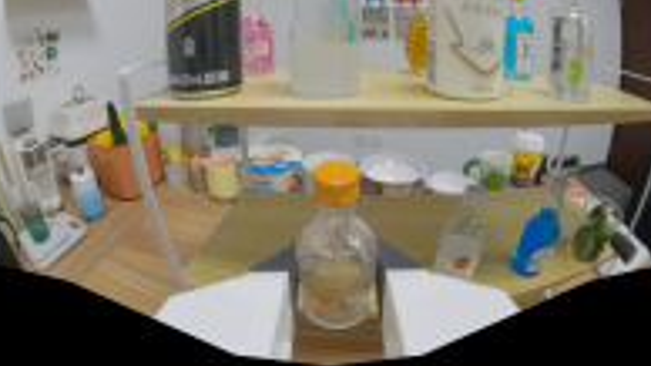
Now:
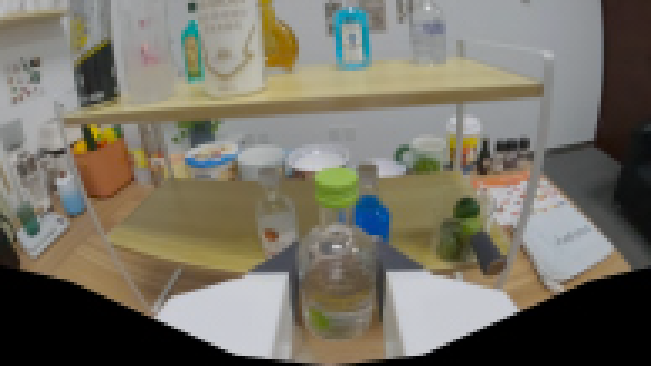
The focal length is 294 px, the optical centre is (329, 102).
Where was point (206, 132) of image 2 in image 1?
[235, 134]
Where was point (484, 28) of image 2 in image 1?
hidden
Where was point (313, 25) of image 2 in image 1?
hidden
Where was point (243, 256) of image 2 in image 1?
hidden
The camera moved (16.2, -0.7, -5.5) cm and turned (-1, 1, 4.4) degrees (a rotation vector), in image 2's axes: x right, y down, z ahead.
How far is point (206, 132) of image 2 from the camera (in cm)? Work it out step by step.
Same point in image 1: (235, 134)
Lens distortion: too large to triangulate
Depth by eye ≈ 144.2 cm
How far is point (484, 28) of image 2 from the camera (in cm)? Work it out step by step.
Same point in image 1: hidden, so can't triangulate
Depth by eye ≈ 187.9 cm
